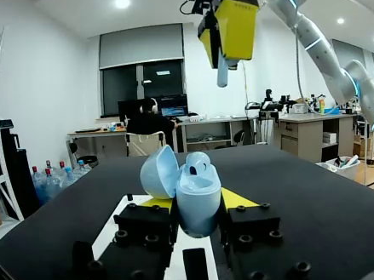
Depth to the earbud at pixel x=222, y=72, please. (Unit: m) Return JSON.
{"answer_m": 0.111}
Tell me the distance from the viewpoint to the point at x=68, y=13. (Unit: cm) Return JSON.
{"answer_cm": 168.1}
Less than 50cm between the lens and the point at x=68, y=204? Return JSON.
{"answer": true}
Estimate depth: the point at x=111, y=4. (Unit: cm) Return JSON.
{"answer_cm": 177.1}
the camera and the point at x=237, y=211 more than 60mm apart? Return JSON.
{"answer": true}
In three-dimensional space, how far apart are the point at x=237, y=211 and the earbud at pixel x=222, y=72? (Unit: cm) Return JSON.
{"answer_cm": 8.5}
